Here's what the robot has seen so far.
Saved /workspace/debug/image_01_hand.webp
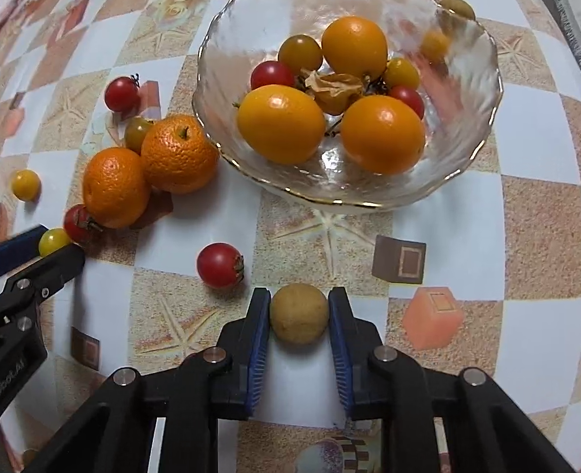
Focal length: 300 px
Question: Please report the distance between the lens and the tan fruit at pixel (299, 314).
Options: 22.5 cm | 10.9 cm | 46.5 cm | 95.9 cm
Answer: 10.9 cm

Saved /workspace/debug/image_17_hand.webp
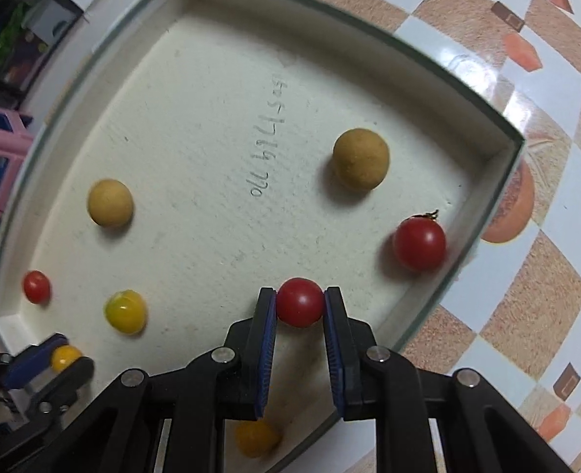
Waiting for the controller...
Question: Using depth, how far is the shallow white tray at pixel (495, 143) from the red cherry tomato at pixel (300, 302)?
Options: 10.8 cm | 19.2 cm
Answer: 10.8 cm

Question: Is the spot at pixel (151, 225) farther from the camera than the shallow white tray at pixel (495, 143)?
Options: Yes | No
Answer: Yes

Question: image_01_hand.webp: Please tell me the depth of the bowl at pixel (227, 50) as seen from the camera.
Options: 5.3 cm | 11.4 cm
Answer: 11.4 cm

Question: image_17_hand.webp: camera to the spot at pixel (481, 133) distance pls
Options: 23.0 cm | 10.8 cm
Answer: 10.8 cm

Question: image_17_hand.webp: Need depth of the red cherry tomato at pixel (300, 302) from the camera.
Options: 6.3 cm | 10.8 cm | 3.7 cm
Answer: 10.8 cm

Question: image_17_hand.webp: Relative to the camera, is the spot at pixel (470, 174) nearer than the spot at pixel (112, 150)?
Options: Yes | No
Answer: Yes

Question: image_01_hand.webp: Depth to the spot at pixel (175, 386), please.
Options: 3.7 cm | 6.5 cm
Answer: 6.5 cm

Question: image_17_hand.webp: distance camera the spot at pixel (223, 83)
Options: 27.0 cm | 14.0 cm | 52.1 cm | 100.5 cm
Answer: 14.0 cm

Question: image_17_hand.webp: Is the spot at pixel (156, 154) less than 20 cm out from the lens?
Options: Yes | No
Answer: Yes

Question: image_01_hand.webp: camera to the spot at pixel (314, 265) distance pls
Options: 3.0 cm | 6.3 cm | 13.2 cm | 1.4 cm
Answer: 13.2 cm

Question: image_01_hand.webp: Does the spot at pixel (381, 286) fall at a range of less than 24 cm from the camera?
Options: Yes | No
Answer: Yes

